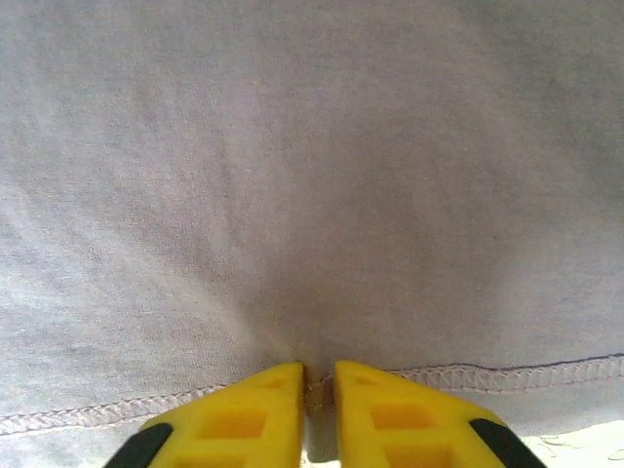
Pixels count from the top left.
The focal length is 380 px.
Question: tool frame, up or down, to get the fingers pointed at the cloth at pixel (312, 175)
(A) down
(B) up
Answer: B

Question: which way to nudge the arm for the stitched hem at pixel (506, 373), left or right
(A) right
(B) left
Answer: A

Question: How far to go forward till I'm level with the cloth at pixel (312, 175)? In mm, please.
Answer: 11 mm

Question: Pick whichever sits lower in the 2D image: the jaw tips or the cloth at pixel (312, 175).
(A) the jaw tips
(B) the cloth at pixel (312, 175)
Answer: A

